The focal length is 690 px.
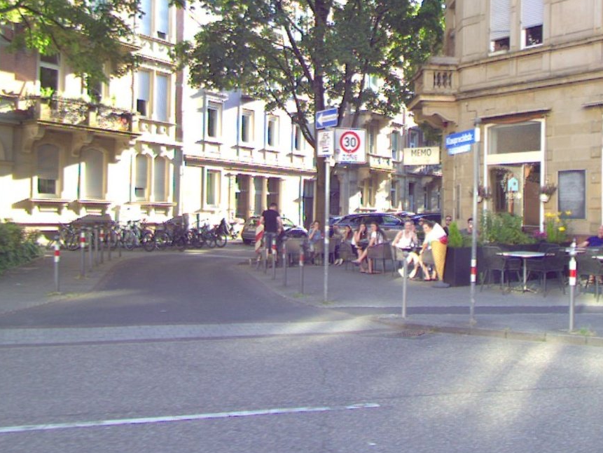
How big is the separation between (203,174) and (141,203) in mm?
4277

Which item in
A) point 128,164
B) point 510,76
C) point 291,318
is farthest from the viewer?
point 128,164

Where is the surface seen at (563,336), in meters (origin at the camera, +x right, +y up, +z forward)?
(3.42, -1.38, 8.96)

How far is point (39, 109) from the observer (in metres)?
25.8

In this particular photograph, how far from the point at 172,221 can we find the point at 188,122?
24.0 feet

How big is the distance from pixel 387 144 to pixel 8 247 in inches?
1485

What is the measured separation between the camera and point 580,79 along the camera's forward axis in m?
16.6

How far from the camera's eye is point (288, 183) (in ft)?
135

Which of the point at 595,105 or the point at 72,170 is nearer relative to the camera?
the point at 595,105

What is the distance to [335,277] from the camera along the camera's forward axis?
15.6 metres

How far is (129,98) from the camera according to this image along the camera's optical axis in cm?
3087

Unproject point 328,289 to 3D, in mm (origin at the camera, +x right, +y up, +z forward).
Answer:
(511, -1156, 13205)

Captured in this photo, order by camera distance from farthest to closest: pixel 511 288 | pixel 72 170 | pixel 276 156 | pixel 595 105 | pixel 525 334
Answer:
1. pixel 276 156
2. pixel 72 170
3. pixel 595 105
4. pixel 511 288
5. pixel 525 334

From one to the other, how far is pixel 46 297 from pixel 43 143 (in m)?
17.9

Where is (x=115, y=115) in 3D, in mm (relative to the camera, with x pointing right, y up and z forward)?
(-7888, 4548, 29362)

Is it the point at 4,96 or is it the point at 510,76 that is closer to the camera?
the point at 510,76

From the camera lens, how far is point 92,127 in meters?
28.3

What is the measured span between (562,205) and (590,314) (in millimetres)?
7316

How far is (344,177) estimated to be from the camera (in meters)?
46.1

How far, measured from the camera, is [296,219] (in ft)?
137

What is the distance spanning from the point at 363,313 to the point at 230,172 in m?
26.4

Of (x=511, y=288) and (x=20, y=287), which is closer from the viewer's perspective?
(x=20, y=287)

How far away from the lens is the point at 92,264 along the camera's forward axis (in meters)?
17.1
